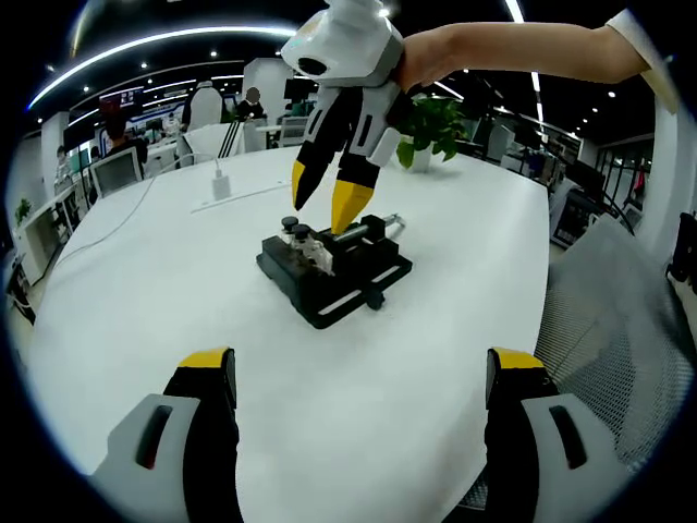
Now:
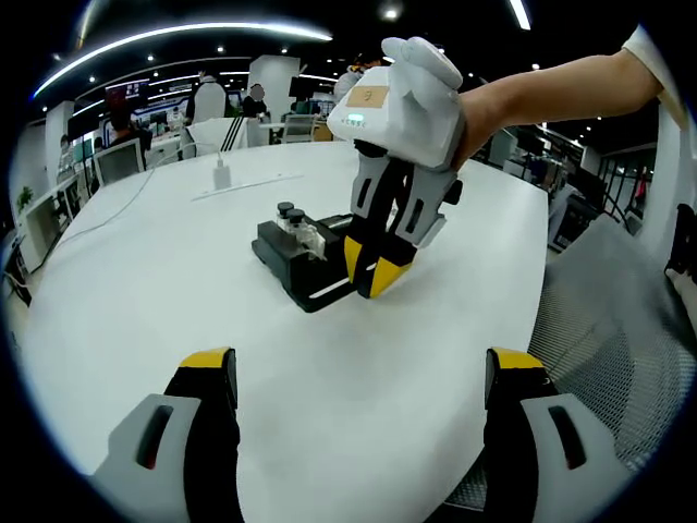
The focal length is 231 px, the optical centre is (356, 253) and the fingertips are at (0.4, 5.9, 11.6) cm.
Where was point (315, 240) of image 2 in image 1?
[322, 255]
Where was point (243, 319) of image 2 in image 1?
[248, 333]
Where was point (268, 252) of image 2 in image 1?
[275, 268]
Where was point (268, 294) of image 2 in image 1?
[276, 311]
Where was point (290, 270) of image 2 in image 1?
[298, 287]
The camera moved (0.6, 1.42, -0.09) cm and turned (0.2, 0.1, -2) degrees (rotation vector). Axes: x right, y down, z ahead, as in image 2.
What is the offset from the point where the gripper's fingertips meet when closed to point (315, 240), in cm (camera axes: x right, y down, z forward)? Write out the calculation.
Same point in image 1: (322, 255)
Lens distortion: small
Corrected for the turn = (322, 255) rotated by (-0.2, -0.1, 2) degrees = (322, 255)
Shift in y = 255 - 240 = 15 px
Pixels from centre = 255 - 253 = 2 px
Depth = (focal length · move down - pixels from centre · move ahead) / shift = (231 · 1.42 - 2 · (-0.09)) / 15 = (328.02 - (-0.18)) / 15 = 328.2 / 15 = 21.9 cm
Right of the camera = (x - centre x) · depth / focal length = (315 - 356) · 21.9 / 231 = -3.9 cm
Down from the camera = (y - centre y) · depth / focal length = (240 - 253) · 21.9 / 231 = -1.2 cm
From the fingertips = (right, down, depth) - fingertips = (-3.9, -1.2, 21.9) - (0.4, 5.9, 11.6) = (-4.3, -7.1, 10.3) cm
If I closed now, would that point be between the fingertips? no
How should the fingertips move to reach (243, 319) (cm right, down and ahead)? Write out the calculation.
Same point in image 1: (248, 333)
Lens distortion: too large to triangulate
Estimated depth ≈ 18.1 cm
Right of the camera ≈ -10.0 cm
Down from the camera ≈ 5.8 cm
From the fingertips = (right, down, depth) - fingertips = (-10.0, 5.8, 18.1) - (0.4, 5.9, 11.6) = (-10.4, -0.1, 6.5) cm
If I closed now, would that point be between the fingertips? no
